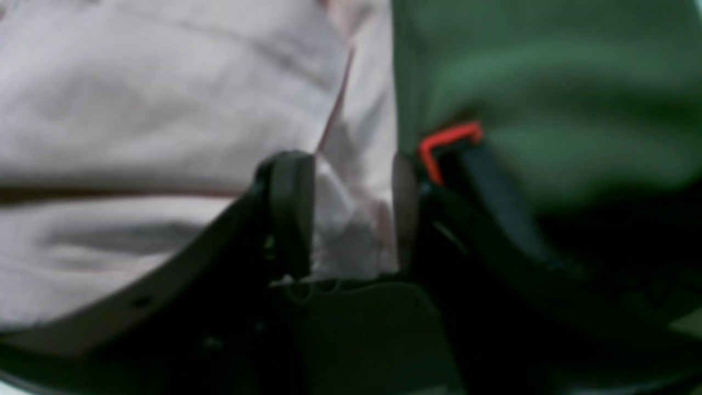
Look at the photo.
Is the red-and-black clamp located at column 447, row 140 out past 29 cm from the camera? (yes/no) no
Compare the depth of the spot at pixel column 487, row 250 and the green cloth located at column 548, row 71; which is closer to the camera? the spot at pixel column 487, row 250
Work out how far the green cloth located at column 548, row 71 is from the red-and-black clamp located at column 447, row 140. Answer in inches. approx. 2.4 in
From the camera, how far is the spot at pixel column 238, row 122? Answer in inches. approx. 4.7 in
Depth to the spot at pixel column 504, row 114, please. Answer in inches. approx. 5.6 in
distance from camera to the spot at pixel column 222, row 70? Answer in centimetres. approx. 12.1 cm
